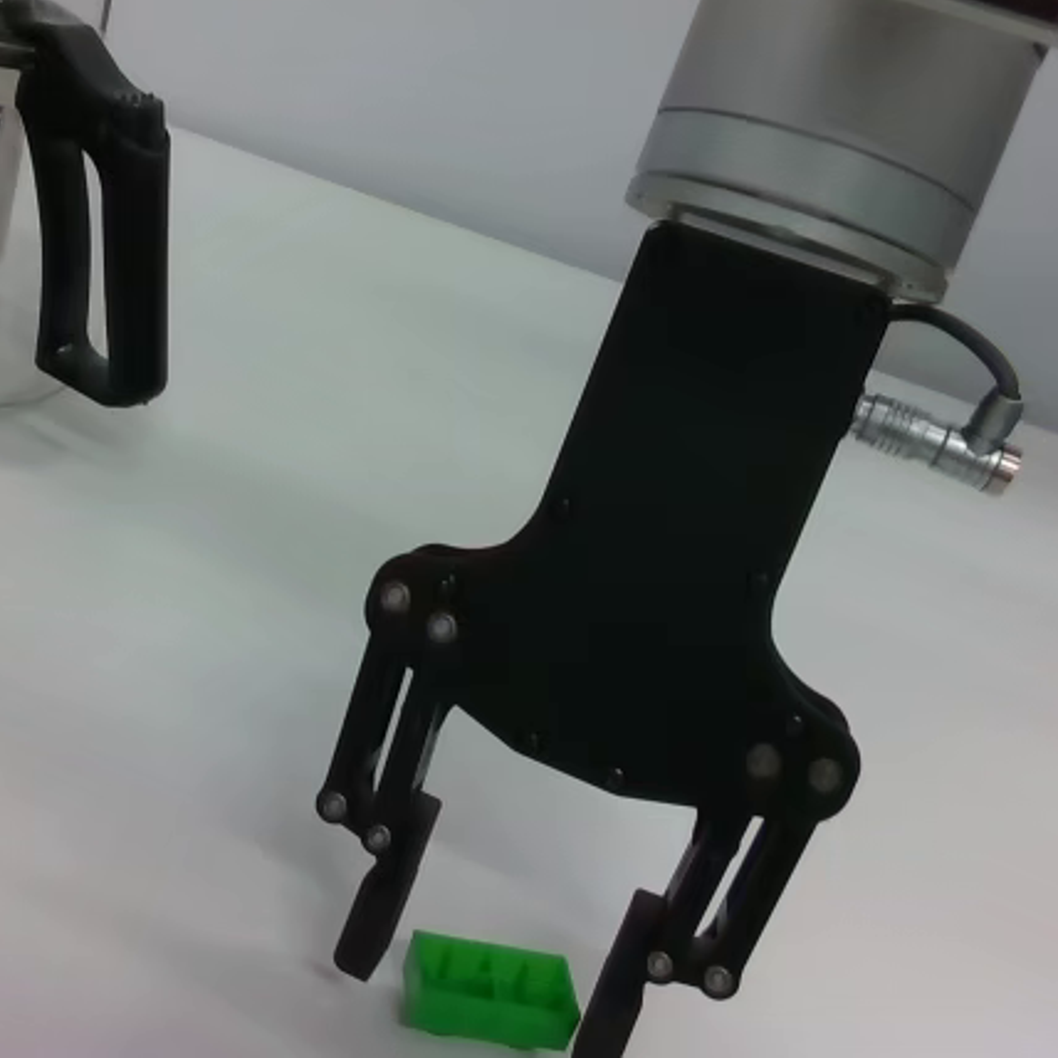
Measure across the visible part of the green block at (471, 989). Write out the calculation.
Real span ≈ 3.3 cm
Opposite edges: (403, 978), (576, 1008)
Apparent span = √((576 − 403)² + (1008 − 978)²) = 176 px
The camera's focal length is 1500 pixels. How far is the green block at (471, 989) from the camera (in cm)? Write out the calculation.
Distance from the camera = focal length × real span / apparent span = 1500 × 3.3 / 176 = 28.1 cm
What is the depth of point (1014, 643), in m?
0.528
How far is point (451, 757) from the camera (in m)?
0.373
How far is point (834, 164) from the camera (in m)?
0.226
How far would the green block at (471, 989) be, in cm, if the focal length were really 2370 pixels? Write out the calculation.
Distance from the camera = focal length × real span / apparent span = 2370 × 3.3 / 176 = 44.4 cm
